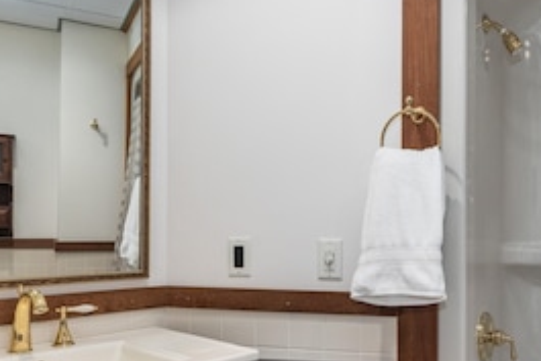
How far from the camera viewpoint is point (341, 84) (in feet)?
5.81

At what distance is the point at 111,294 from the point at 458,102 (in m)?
1.10

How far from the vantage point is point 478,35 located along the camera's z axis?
5.63 ft

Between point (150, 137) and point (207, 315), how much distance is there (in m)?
0.56

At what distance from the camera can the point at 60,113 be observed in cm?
180

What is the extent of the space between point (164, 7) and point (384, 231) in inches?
40.7

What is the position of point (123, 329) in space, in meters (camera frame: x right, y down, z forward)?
(-0.41, 0.44, 1.89)

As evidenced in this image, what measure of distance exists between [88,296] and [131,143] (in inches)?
17.7

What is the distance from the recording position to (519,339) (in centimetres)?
190

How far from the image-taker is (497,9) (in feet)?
6.05

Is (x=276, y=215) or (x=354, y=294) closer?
(x=354, y=294)

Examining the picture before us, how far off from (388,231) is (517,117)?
83cm

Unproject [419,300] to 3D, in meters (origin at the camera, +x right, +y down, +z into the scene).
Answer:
(0.36, 0.29, 1.45)

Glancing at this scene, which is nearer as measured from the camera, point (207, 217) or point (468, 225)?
point (468, 225)

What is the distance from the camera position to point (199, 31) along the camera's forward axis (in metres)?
2.02

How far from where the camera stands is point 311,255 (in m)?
1.78

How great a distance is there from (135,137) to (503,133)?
1124 mm

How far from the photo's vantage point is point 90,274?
72.4 inches

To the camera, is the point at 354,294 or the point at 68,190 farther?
the point at 68,190

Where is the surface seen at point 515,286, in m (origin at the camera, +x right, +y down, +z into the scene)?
(0.81, 0.35, 1.92)

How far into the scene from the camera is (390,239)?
4.91 feet
